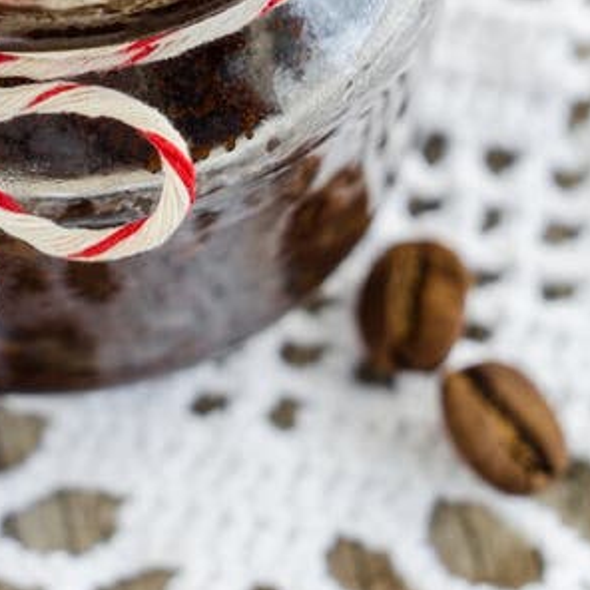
The longest side of the roasted coffee bean at [503, 427] is approximately 13 mm.
The breadth of the roasted coffee bean at [503, 427] is about 9 mm.
To fit around the coffee bean on lace at [413, 305], the fingers should spread 10 mm.
A straight line from the coffee bean on lace at [413, 305] to the roasted coffee bean at [503, 427] would be 13 mm long.
The camera is separated from the roasted coffee bean at [503, 427] by 286 mm.
